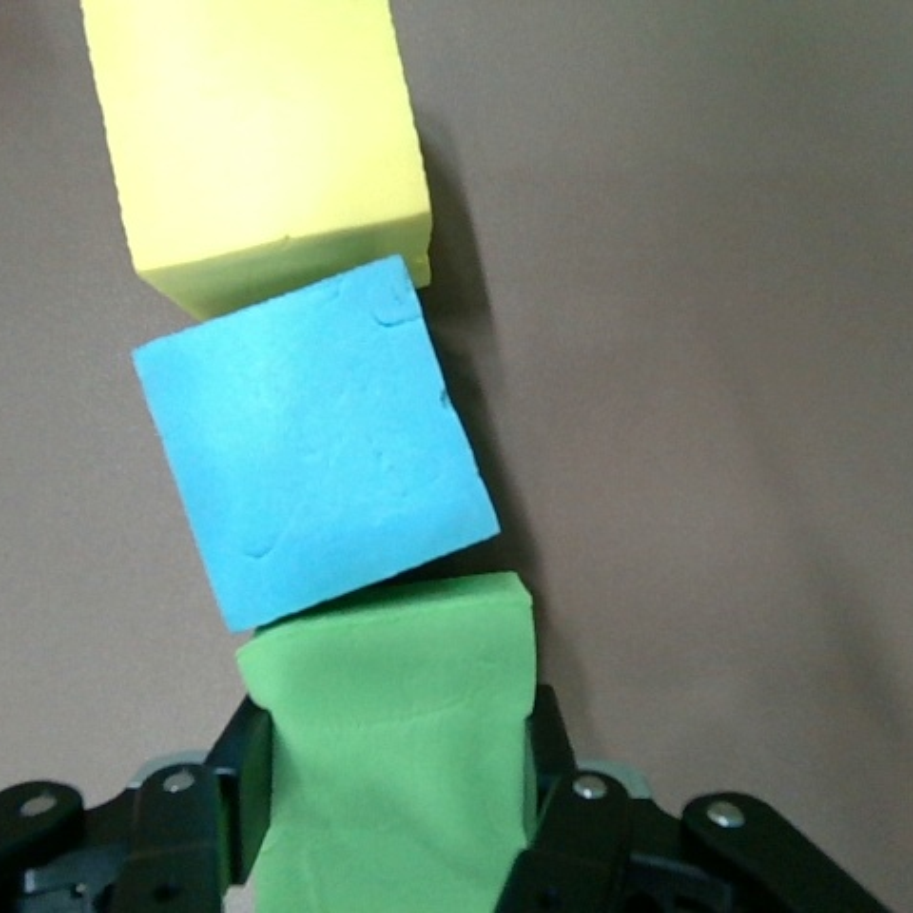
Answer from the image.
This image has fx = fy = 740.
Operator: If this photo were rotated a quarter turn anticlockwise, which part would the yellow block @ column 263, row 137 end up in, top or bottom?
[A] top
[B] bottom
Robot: B
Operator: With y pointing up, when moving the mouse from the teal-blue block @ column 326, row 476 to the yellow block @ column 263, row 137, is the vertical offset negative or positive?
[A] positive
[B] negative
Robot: A
